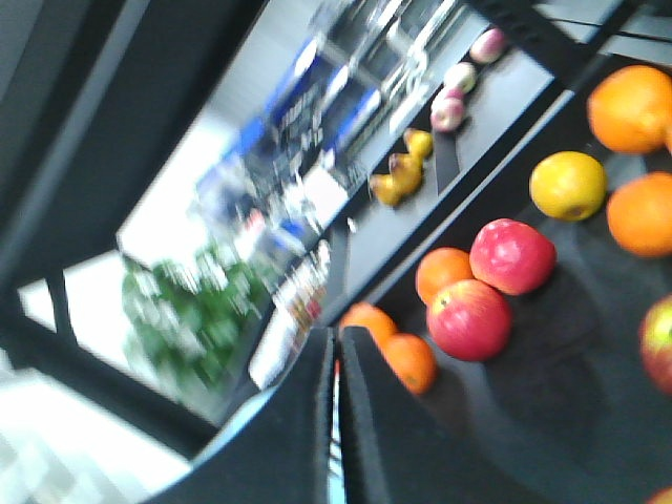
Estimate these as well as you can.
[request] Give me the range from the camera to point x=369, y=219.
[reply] 1.59 meters
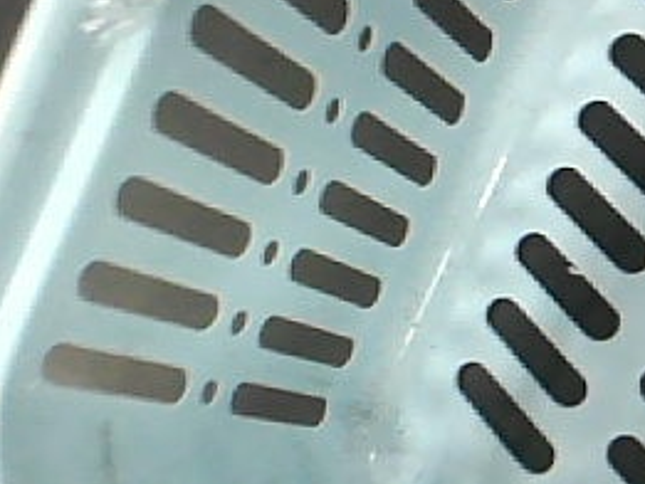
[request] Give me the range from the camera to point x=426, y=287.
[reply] 0.31 meters
